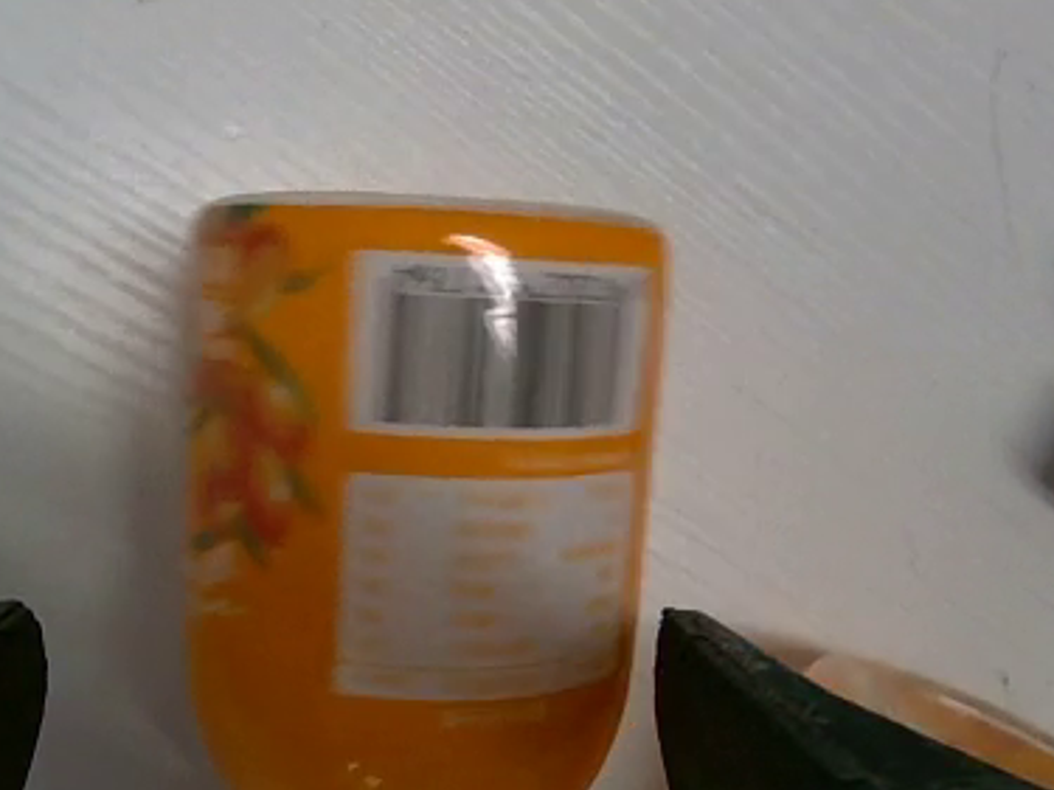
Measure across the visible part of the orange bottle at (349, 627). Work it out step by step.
Physical span ≈ 5.6 cm
Endpoints: (191, 622), (632, 636)
Span in the image = √((632 - 191)² + (636 - 622)²) = 441 px
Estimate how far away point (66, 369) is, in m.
0.179
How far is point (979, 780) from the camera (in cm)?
8.6
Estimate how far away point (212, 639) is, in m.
0.141
